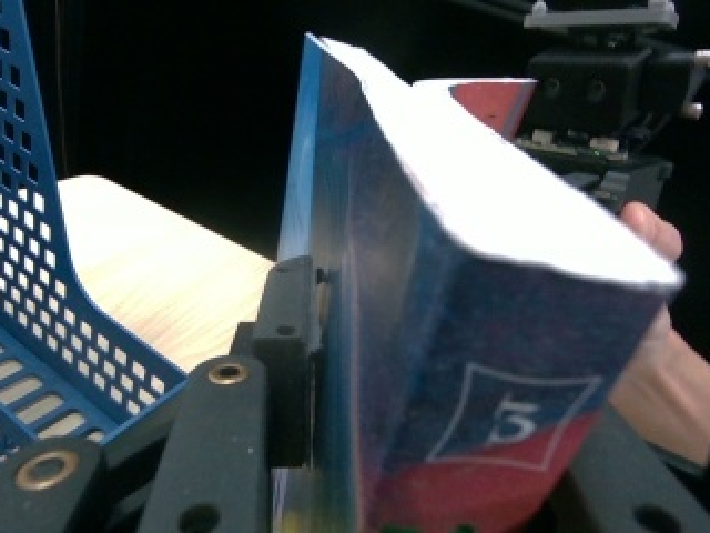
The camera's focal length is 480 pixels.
How far does point (56, 76) lie from the point of view of this shot (meters)? Tell me briefly.
Answer:
Its depth is about 1.268 m.
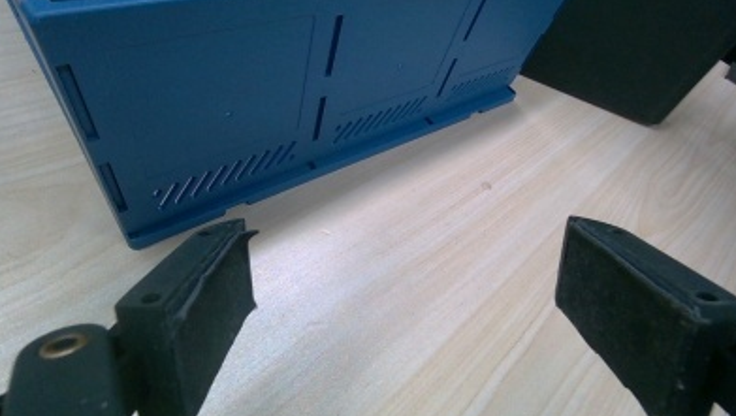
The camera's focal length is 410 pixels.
How far does point (113, 194) lie from the point of view of this shot (meters)? Tell me briefly.
Answer:
Its depth is about 0.139 m.
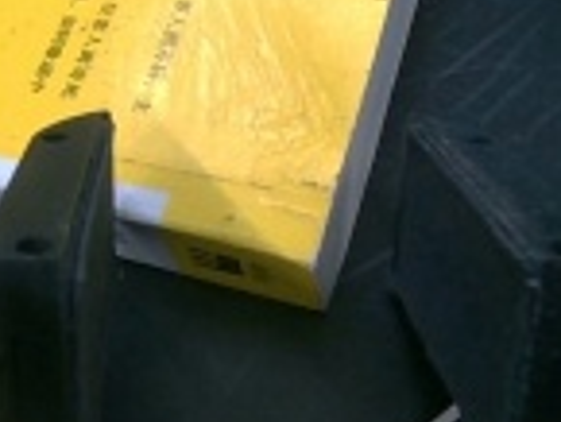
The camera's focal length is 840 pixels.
How far does point (338, 253) lie from the point of view of this shot (meters)? Tell me briefly.
Answer:
Its depth is about 0.101 m.
